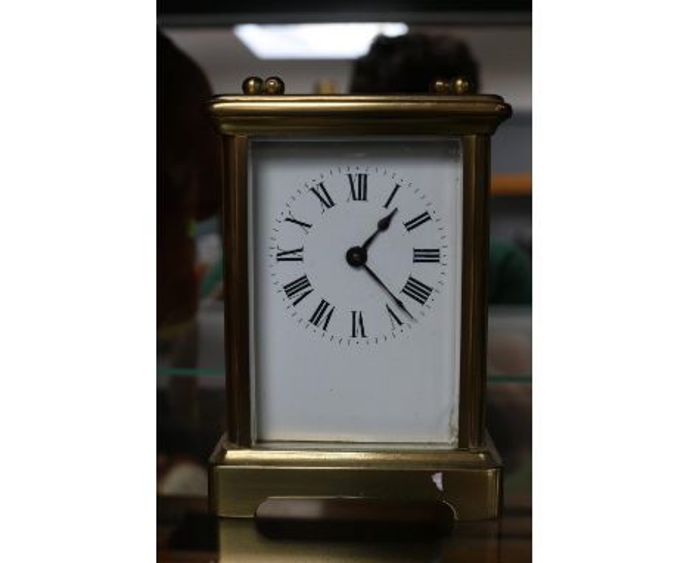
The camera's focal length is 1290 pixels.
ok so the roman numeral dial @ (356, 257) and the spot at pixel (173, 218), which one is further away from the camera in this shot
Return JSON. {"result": "spot at pixel (173, 218)"}
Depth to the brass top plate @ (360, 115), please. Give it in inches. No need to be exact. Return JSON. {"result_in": 14}
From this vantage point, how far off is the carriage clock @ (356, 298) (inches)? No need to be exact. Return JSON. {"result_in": 14}
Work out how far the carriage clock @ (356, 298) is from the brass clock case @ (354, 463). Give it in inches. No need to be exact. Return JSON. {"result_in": 2}
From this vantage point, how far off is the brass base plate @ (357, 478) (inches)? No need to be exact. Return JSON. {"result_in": 14}
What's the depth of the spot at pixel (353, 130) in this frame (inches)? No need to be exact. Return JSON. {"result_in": 14}
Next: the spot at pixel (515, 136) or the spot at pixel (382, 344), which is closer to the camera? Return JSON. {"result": "spot at pixel (382, 344)"}
